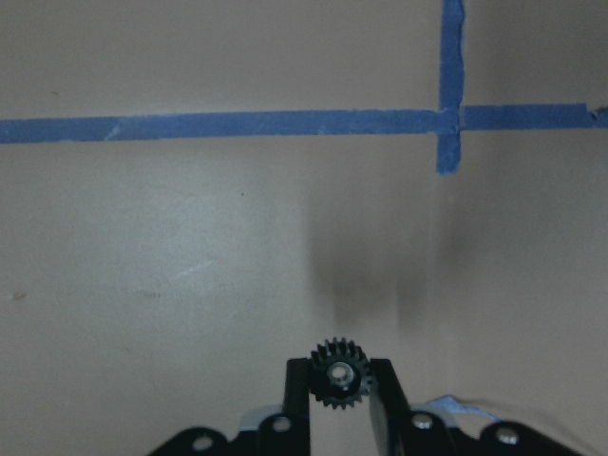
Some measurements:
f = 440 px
How far should the fingers shift up or down, in the wrist frame, to be in line with the small dark toothed bearing gear in cm? Round it. Answer in a sentence. Answer: On the wrist cam picture, the small dark toothed bearing gear is away from where the fingers aim, vertically, by 1 cm up.
